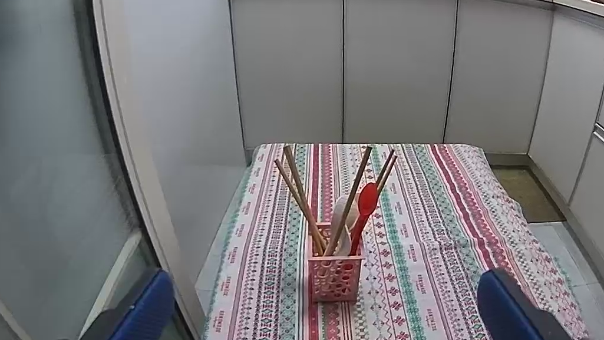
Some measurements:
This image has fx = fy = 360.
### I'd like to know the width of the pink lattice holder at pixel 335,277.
7.1 centimetres

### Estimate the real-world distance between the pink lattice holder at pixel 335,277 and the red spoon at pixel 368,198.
12.4 centimetres

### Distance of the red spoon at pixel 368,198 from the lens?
47.6 centimetres

